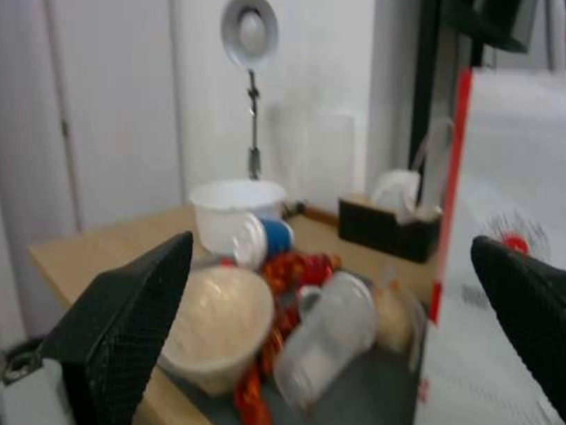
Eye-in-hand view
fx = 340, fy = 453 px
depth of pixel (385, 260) 0.758 metres
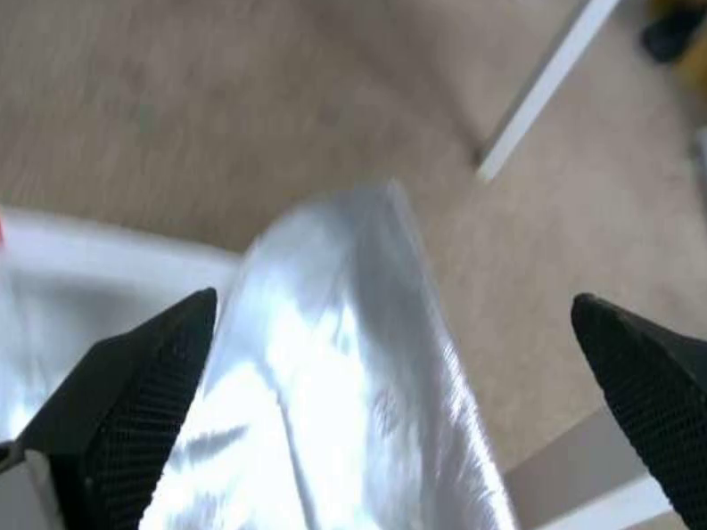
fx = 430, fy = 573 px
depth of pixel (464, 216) 0.675 metres
